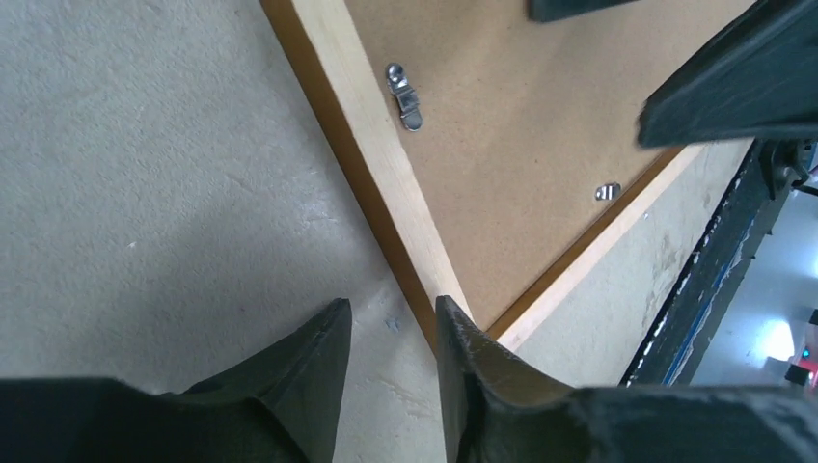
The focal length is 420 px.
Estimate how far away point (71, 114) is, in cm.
9.9
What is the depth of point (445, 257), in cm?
16.0
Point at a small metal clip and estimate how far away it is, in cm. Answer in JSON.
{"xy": [404, 94], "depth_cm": 14.3}
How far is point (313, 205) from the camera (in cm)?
14.1
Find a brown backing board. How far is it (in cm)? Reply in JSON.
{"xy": [535, 89], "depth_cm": 18.3}
